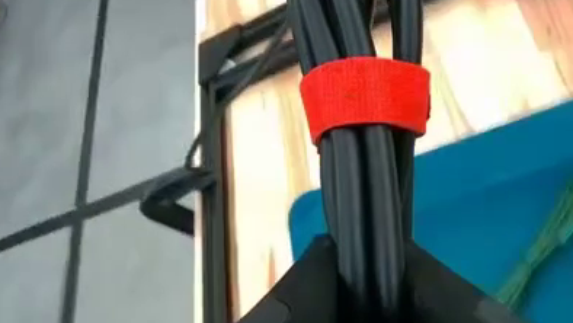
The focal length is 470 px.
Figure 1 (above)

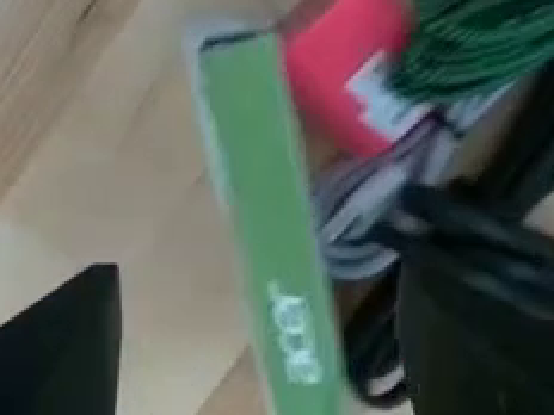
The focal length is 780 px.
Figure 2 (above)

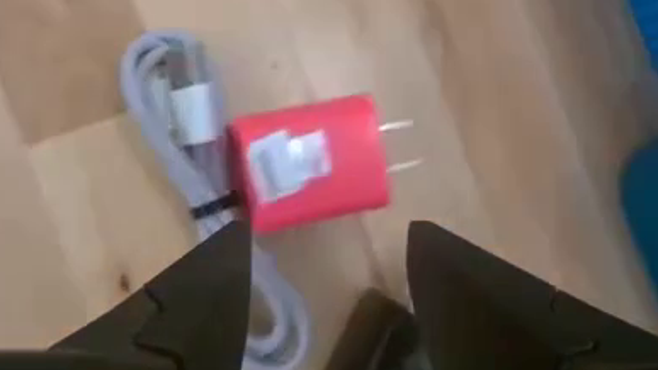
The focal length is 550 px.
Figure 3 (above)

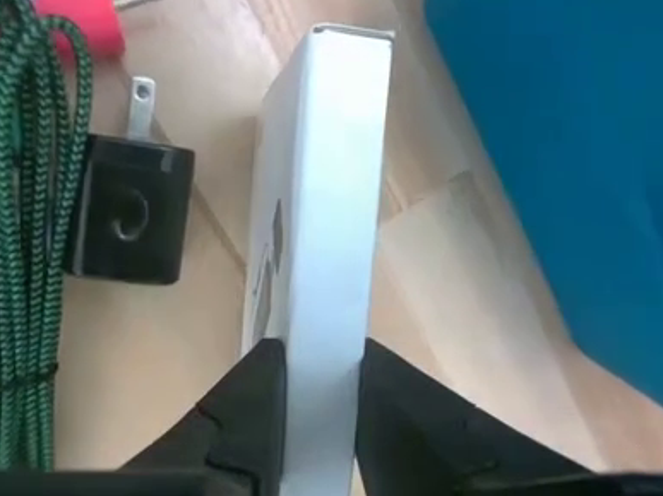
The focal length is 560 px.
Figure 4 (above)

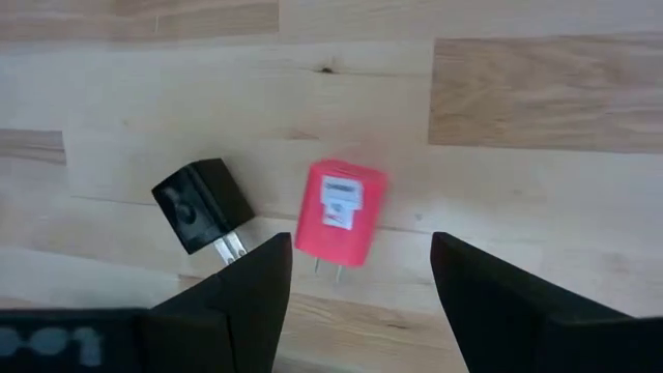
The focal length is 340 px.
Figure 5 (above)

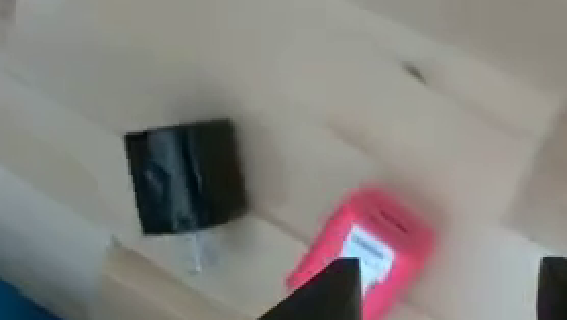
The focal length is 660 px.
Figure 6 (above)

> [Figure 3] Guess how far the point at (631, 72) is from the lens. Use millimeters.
The camera is 219 mm from the point at (631, 72).
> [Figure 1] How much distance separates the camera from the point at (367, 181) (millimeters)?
The camera is 87 mm from the point at (367, 181).
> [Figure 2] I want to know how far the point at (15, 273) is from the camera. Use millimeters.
Roughly 223 mm.
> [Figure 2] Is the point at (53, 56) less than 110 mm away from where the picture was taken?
no
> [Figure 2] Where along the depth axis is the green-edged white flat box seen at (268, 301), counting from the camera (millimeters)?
151 mm.
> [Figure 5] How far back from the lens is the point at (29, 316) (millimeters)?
About 35 mm.
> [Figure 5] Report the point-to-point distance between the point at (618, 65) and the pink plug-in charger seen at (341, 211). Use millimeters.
It's about 124 mm.
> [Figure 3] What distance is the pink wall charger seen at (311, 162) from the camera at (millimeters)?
Looks like 147 mm.
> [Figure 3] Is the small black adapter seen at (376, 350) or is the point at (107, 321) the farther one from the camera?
I'd go with the small black adapter seen at (376, 350).
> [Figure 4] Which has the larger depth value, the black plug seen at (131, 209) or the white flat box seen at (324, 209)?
Looks like the black plug.
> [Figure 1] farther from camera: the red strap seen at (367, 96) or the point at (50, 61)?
The point at (50, 61) lies farther out.
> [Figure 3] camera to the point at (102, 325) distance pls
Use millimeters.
I'd say 64 mm.
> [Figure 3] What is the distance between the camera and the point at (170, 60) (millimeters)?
Maybe 153 mm.
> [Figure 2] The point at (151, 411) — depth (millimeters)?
Maybe 244 mm.
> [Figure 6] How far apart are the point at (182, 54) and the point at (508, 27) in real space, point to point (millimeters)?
They're about 128 mm apart.
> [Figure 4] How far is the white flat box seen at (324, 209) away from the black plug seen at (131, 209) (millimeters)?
That's roughly 71 mm.
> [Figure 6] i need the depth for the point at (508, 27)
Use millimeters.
Approximately 205 mm.
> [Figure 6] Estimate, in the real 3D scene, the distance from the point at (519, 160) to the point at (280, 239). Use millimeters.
I'd say 98 mm.
